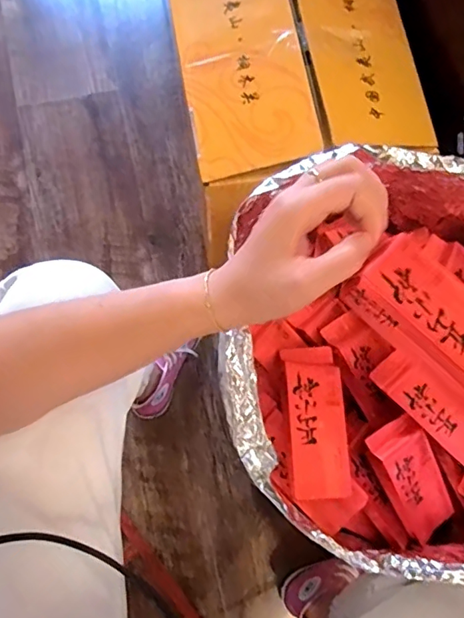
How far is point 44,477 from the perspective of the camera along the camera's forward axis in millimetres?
403

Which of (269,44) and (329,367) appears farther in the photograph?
(269,44)

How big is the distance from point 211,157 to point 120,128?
43.0 centimetres

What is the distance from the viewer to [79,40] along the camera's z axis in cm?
102.1

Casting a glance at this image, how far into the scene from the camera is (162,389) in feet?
2.52

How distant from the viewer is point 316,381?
1.544ft

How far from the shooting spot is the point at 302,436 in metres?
0.45

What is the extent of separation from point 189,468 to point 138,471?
84 mm

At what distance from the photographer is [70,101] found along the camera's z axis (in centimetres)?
98.4

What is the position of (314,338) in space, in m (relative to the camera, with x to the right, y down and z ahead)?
(0.084, 0.031, 0.510)

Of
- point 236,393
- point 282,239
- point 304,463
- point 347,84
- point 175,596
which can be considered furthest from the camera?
point 175,596

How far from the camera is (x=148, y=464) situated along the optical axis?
32.59 inches

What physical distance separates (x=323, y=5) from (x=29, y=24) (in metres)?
0.67

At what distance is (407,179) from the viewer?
481 mm

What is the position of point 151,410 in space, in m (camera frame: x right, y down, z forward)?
(-0.132, 0.167, 0.820)

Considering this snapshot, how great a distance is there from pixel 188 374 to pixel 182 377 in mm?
10

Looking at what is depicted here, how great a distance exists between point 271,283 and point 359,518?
0.33m

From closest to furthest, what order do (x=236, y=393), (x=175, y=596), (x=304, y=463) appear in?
(x=236, y=393) < (x=304, y=463) < (x=175, y=596)

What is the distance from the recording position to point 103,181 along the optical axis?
3.056 ft

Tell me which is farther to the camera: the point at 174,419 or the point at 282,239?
the point at 174,419

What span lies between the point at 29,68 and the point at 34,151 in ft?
0.63

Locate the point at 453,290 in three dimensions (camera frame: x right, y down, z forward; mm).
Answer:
(138, -12, 313)

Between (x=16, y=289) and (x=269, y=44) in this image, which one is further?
(x=269, y=44)
